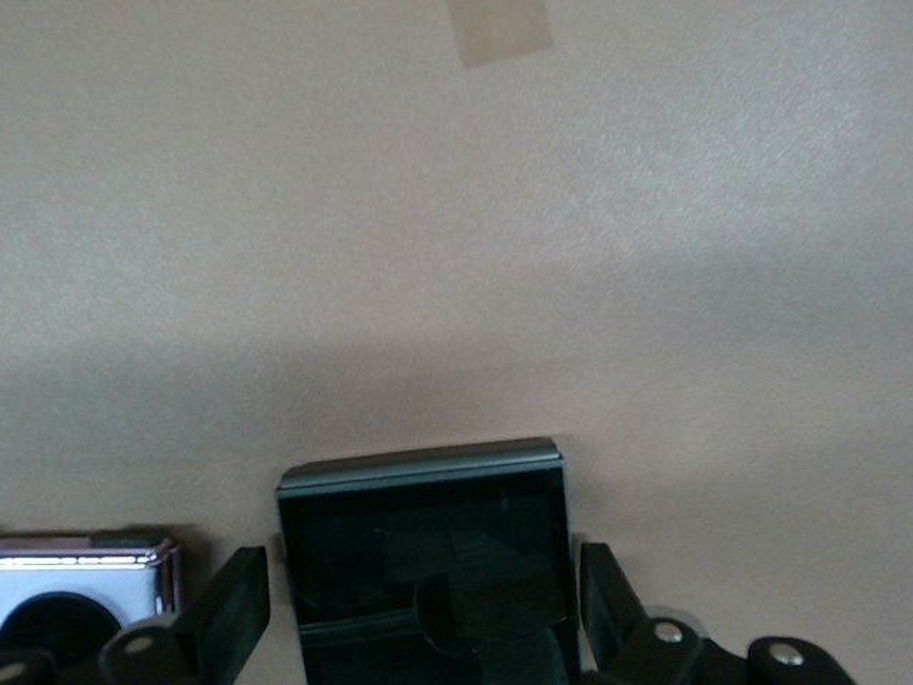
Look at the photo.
1. Could you estimate how far the squarish black phone located at (x=422, y=550) is from the fingertips of the gripper? Roughly is fine.
3 centimetres
